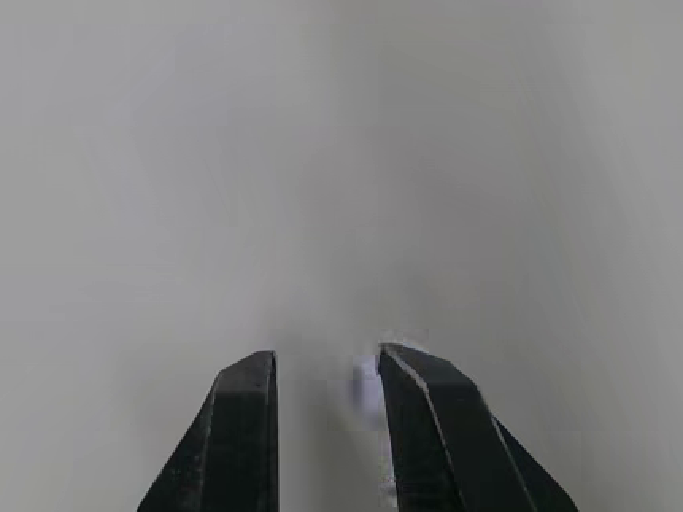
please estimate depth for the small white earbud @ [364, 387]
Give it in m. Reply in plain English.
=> I'd say 0.110m.
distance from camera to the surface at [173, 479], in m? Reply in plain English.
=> I'd estimate 0.065m.
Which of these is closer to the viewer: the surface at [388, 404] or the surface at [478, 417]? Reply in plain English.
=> Going with the surface at [478, 417].
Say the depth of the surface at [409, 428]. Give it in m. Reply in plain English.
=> 0.081m.
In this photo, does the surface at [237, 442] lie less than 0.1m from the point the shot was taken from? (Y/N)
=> Y
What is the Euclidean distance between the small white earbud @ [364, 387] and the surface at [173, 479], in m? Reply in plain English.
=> That's roughly 0.051m.
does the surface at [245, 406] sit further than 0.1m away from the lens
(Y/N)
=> N
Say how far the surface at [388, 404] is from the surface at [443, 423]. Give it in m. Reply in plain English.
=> Straight line: 0.024m.
